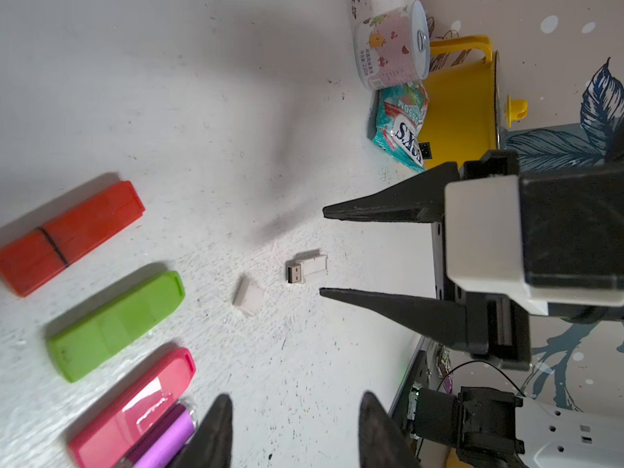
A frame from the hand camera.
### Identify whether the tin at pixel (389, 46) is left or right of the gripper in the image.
Right

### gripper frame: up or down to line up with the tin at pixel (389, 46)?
Up

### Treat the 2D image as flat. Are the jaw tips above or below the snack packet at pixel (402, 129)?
Below

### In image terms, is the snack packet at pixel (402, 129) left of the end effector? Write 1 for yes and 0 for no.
0

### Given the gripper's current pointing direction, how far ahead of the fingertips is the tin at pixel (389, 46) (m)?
0.324 metres

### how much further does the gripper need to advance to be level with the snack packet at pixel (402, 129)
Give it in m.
0.348 metres

